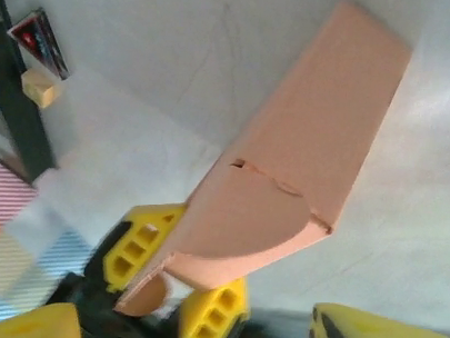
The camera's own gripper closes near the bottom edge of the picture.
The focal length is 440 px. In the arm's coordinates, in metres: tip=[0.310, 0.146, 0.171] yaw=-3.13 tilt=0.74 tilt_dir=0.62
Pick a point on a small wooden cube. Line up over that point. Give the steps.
Small wooden cube: at (40, 88)
Where the gripper would land: (424, 6)
Offset right in the image ≈ -0.302 m
Offset up in the image ≈ -0.180 m
Image right, in the arm's axes = (cos(yaw), sin(yaw)) = (cos(-3.13), sin(-3.13)) = (-1.000, -0.012)
Image up, in the arm's axes = (-sin(yaw), cos(yaw)) = (0.012, -1.000)
Move = offset right * image right + offset up * image up = -0.302 * (-1.000, -0.012) + (-0.180) * (0.012, -1.000) = (0.300, 0.184) m
New position = tip + move = (0.310, 0.146) + (0.300, 0.184) = (0.610, 0.330) m
Distance to move = sqrt(0.300^2 + 0.184^2) = 0.352 m
Lined up already (within 0.02 m)? 0.352 >= 0.02, so no
